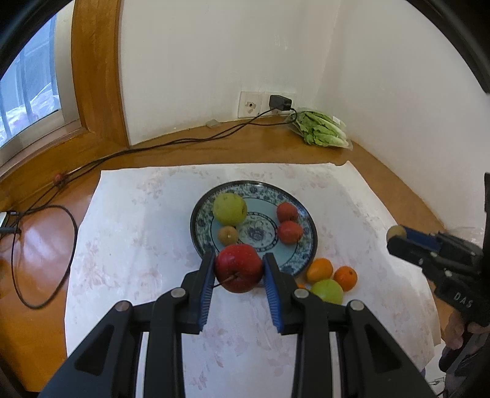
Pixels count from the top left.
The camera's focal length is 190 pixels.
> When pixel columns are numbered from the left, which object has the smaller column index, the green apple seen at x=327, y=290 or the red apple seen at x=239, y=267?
the red apple
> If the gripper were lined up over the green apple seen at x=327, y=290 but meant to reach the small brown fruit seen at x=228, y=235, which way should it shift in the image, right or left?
left
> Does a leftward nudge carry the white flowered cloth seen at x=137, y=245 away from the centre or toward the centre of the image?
away from the centre
